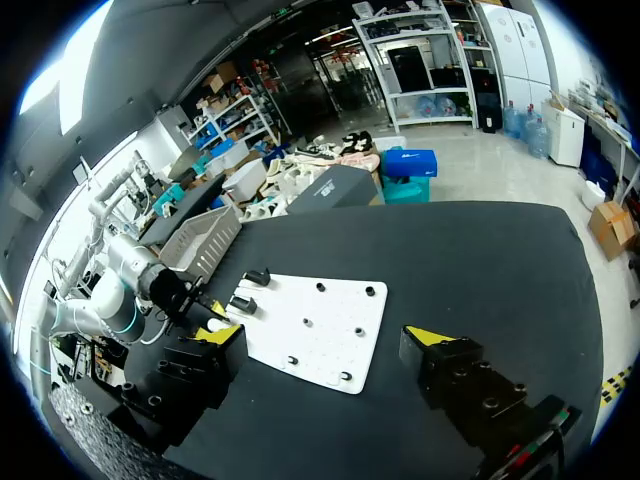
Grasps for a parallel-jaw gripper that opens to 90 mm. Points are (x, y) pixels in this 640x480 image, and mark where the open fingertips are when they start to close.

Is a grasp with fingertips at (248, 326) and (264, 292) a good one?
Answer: Yes

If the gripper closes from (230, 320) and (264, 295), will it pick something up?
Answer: No

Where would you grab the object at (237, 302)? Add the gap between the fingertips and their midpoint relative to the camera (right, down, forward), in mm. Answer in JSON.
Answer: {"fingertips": [[245, 321], [257, 296]], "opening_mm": 52, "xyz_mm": [-128, 102, 348]}

